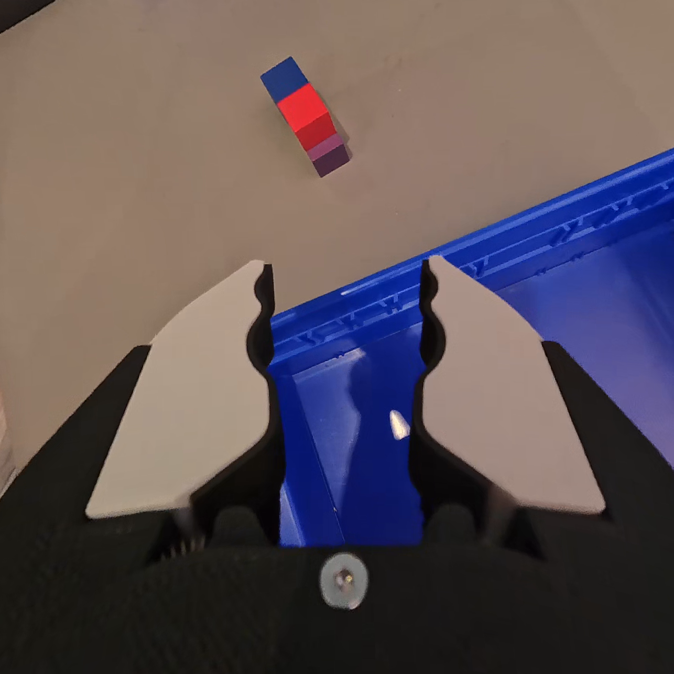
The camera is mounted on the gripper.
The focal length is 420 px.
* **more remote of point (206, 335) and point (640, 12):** point (640, 12)
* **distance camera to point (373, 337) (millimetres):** 267
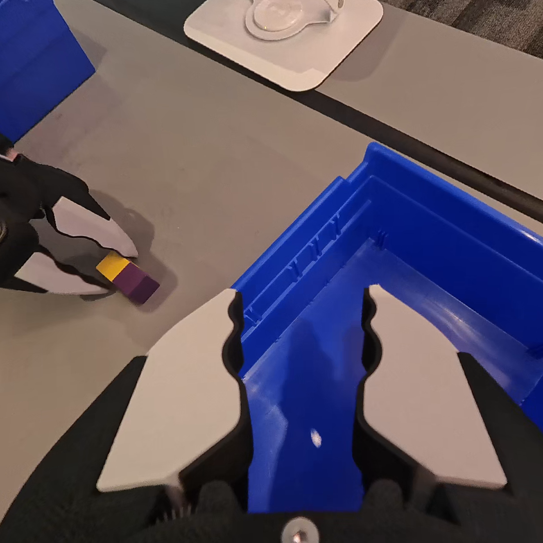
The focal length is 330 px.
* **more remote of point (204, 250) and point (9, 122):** point (9, 122)
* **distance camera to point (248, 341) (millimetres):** 255
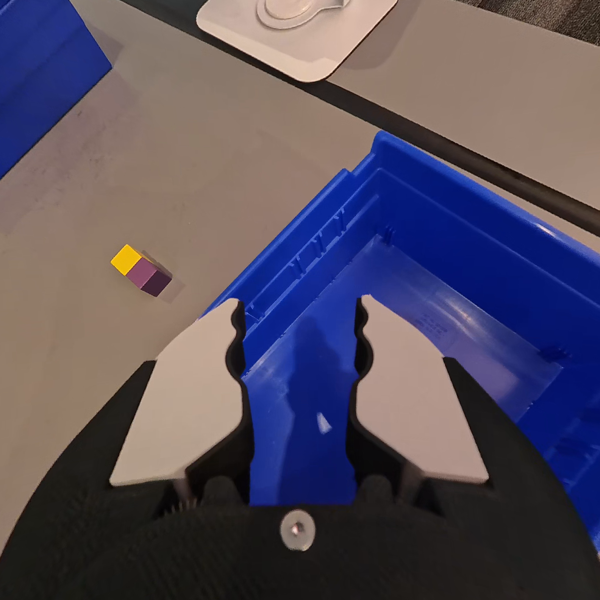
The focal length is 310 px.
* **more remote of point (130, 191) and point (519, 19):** point (519, 19)
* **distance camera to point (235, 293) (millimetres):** 193
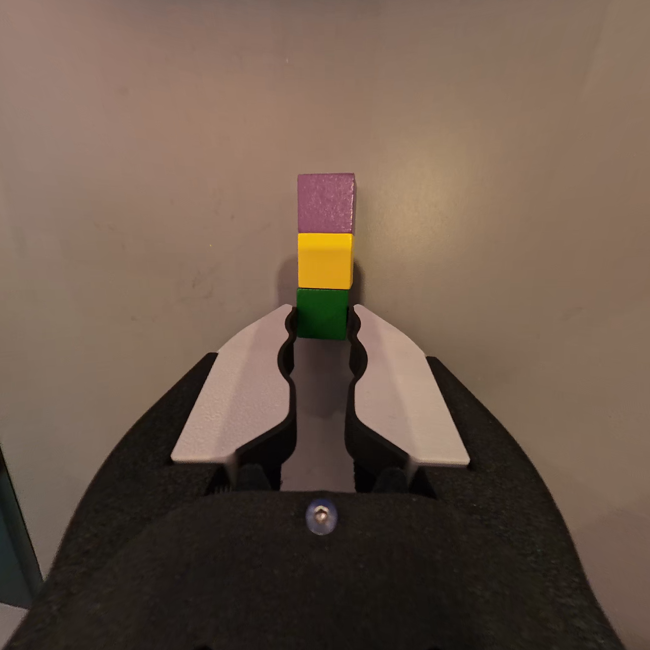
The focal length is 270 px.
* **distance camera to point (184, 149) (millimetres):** 146
